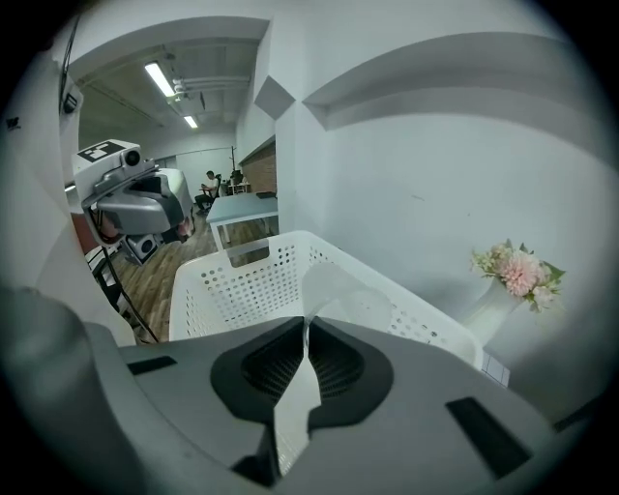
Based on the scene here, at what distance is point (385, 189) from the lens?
0.55 m

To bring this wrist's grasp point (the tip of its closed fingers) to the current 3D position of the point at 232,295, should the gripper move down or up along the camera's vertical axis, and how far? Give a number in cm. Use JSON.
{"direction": "down", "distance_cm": 5.5}

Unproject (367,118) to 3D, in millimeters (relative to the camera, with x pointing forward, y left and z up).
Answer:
(509, -259, 565)

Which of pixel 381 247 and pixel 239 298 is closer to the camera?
pixel 239 298

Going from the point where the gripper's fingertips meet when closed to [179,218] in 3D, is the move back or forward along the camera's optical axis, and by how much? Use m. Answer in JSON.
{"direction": "back", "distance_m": 0.019}

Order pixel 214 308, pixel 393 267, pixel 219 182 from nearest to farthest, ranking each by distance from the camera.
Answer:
1. pixel 214 308
2. pixel 393 267
3. pixel 219 182

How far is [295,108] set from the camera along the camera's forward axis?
64.3 centimetres

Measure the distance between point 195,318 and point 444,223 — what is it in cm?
68.9

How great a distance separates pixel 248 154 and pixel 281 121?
7.218 ft

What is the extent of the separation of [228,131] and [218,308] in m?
5.88

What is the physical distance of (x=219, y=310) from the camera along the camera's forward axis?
26.0cm

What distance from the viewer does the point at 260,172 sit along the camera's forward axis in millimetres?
2519

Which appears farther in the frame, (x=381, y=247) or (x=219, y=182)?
(x=219, y=182)

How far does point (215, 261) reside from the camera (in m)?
0.23

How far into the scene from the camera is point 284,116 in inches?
30.58

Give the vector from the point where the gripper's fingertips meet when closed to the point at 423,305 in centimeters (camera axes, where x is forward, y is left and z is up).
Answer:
(4.4, -15.3, -2.8)

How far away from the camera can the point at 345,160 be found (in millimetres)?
708

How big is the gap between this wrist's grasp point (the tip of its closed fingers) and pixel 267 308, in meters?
0.28

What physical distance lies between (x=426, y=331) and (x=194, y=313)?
1.173 ft

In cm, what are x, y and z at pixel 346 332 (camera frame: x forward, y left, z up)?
(8.0, -2.3, -5.5)

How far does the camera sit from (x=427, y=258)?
44.9 cm

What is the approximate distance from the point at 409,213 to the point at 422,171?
0.522 feet

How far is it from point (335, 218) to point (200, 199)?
14.019 feet

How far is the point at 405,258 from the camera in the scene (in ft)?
1.76

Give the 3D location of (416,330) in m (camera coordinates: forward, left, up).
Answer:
(0.161, -0.152, -0.124)

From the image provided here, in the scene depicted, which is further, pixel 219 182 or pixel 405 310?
pixel 219 182

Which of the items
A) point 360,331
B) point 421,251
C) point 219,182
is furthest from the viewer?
point 219,182
